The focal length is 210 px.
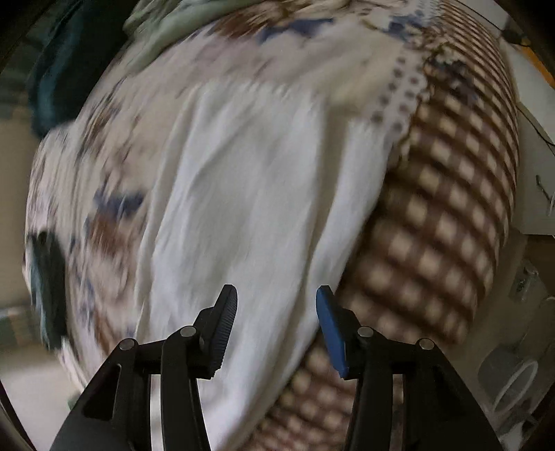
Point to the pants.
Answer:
(249, 194)

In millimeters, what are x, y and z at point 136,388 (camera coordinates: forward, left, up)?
(45, 45, -50)

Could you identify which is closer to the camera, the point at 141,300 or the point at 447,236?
the point at 447,236

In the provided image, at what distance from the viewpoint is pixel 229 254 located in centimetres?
15.2

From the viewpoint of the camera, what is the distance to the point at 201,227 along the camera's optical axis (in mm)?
156

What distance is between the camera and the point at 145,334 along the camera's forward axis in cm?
17.8

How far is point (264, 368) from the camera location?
140 mm

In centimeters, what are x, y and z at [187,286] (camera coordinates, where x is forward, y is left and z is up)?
(15.9, 7.1, -4.2)

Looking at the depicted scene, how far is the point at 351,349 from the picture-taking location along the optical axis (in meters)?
0.068

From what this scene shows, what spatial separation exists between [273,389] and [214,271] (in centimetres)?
11.3

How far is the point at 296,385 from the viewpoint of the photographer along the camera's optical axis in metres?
0.146

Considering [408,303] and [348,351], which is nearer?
[348,351]

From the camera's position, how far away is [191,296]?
6.23 inches

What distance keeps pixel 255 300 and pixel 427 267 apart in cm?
12.1

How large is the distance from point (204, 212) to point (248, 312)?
80mm

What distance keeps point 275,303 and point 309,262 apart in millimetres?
36

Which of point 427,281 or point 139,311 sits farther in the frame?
point 139,311

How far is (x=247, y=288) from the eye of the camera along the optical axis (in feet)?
0.480
